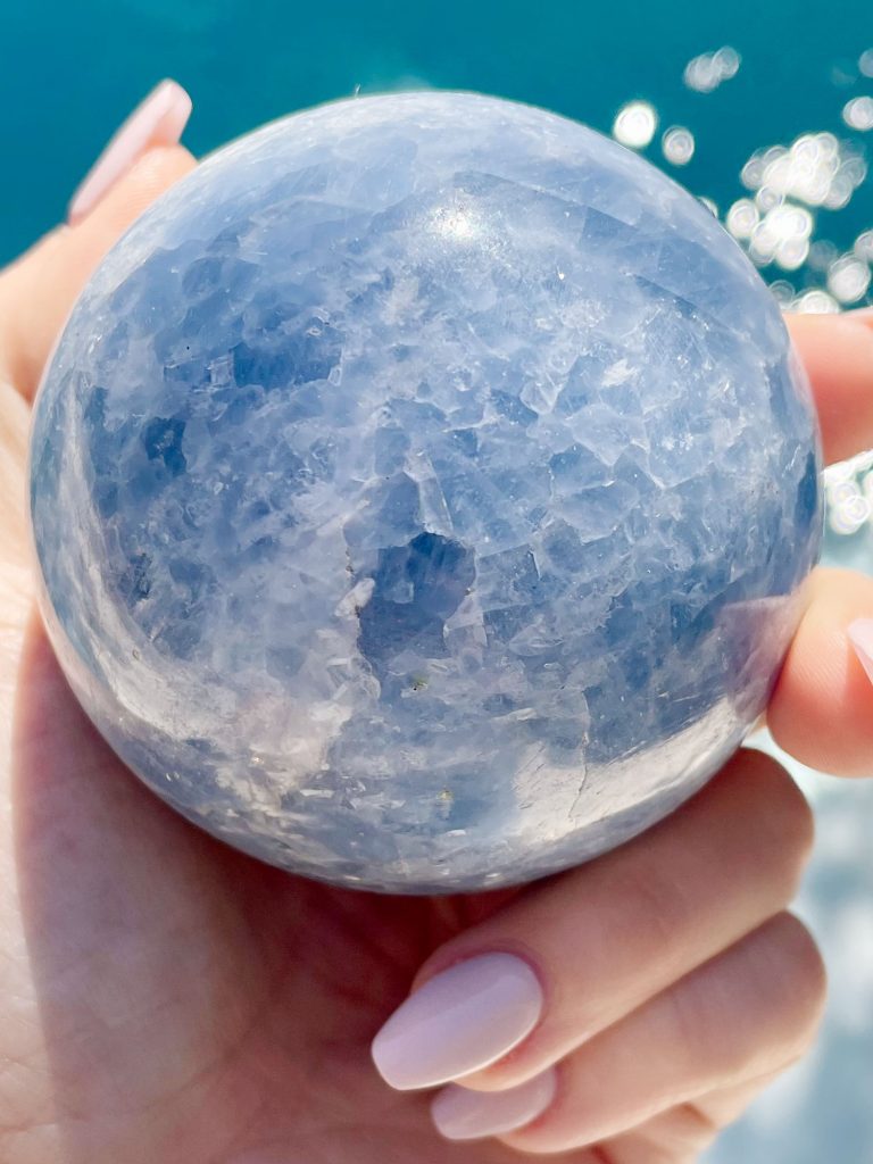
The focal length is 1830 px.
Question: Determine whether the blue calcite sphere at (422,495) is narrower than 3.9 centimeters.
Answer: no

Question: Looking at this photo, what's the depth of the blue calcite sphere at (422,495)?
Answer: 16.5 centimeters

